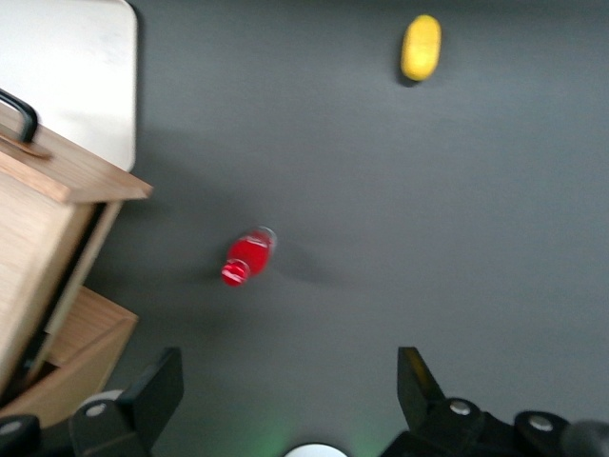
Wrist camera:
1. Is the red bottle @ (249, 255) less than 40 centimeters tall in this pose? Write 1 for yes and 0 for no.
1
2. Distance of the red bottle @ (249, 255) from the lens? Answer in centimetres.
Its depth is about 48.3 centimeters.
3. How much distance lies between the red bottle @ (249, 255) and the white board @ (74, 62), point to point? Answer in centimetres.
Around 41.9 centimeters, point to point.
